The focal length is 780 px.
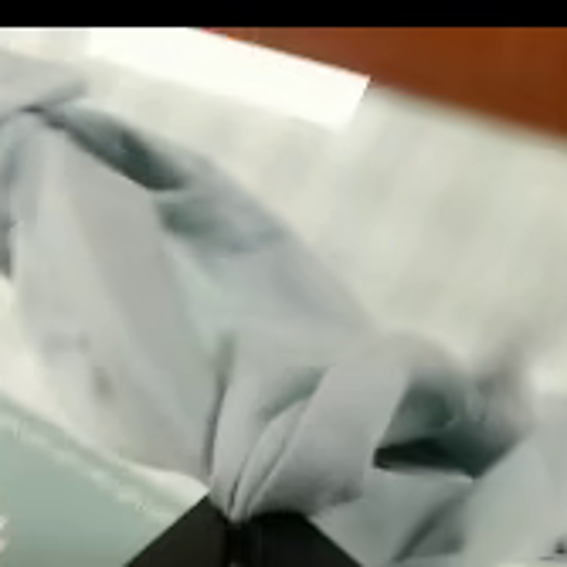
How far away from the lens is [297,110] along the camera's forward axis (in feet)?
2.489

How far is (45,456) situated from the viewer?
0.650m

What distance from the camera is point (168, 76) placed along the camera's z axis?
820mm

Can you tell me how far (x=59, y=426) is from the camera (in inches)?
26.07

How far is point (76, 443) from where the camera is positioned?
25.58 inches

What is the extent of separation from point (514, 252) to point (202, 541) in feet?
1.719

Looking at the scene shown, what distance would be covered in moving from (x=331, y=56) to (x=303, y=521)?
663mm

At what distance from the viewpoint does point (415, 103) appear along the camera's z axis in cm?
73.3

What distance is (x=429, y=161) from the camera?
2.284 ft

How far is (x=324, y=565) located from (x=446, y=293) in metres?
0.507

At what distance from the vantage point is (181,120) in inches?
30.94

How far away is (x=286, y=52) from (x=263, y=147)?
116 millimetres

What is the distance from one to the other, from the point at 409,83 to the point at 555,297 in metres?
0.251

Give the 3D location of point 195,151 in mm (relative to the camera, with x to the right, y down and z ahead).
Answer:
(-86, -128, 763)

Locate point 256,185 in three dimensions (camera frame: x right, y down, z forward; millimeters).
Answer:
(-25, -90, 727)

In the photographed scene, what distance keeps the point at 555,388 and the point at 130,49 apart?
55.9 cm

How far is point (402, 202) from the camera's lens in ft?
2.241

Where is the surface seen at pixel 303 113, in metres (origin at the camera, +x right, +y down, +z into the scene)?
(0.018, -0.159, 0.754)
